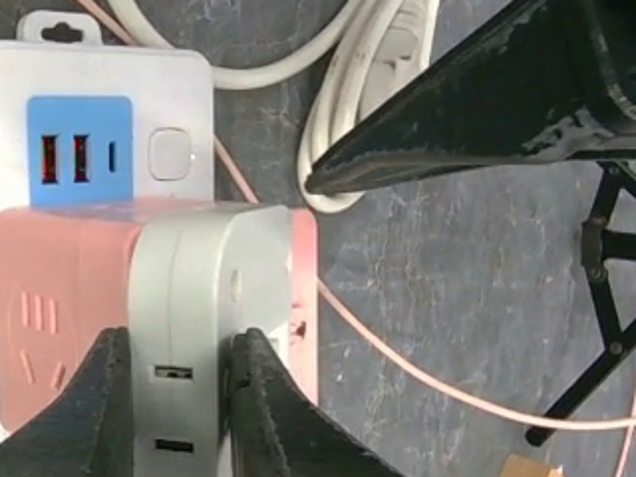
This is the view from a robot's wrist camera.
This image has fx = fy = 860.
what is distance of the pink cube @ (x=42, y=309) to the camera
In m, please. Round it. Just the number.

0.20

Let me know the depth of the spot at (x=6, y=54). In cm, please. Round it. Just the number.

21

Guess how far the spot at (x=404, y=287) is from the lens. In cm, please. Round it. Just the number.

38

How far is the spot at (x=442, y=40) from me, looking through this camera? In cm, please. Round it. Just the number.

38

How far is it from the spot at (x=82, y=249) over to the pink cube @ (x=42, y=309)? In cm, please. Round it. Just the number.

2

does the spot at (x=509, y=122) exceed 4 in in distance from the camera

Yes.

